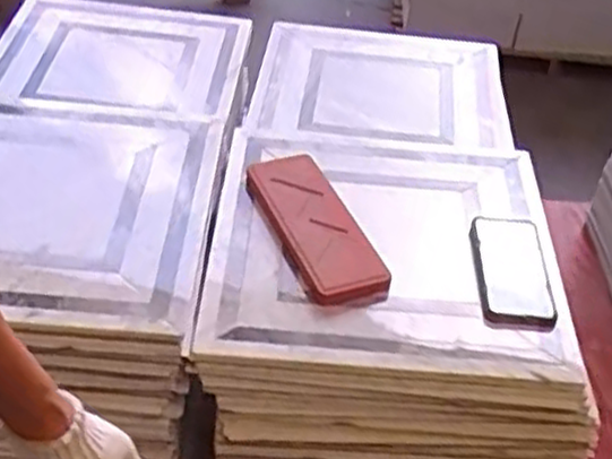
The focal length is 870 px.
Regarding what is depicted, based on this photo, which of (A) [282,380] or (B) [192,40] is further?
(B) [192,40]

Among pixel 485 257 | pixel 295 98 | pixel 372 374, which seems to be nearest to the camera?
pixel 372 374

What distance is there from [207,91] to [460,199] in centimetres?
56.2

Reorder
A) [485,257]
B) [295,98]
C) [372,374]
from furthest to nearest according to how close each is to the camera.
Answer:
1. [295,98]
2. [485,257]
3. [372,374]

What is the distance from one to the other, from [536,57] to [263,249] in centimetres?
209.6

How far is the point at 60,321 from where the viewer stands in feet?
2.89

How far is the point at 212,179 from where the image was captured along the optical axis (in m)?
1.09

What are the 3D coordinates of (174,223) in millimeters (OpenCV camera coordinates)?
(-155, -7, 1028)

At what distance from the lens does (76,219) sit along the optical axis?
3.321 ft

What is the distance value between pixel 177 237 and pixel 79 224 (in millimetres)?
113

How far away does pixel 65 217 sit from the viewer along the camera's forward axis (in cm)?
101.7

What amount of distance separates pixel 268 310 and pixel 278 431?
0.13 meters

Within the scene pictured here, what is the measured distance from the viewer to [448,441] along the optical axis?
939 mm

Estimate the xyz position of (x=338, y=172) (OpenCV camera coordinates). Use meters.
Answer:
(0.043, -0.075, 1.139)

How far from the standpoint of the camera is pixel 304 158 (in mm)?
1134

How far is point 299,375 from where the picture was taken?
0.89 meters

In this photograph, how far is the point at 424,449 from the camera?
948 millimetres

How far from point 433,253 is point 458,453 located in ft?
0.74

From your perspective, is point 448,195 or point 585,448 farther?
point 448,195

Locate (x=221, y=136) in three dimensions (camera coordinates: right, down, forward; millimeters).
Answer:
(-113, -125, 1161)

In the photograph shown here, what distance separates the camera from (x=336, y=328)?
2.983ft

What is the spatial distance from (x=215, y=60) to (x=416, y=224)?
631 mm

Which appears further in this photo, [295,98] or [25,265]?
[295,98]
